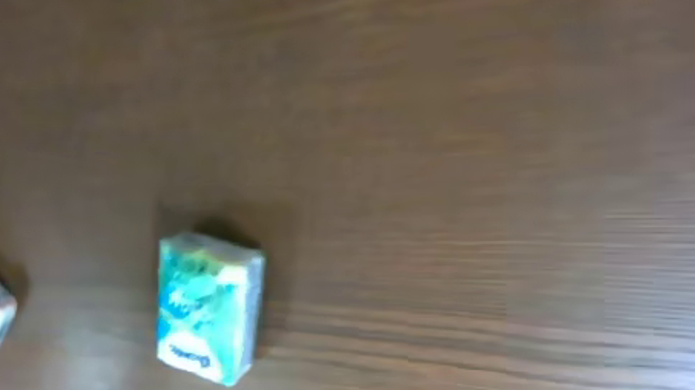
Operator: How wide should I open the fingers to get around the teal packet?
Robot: Close to 2.1 inches.
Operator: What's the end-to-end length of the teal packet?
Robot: around 3.0 inches
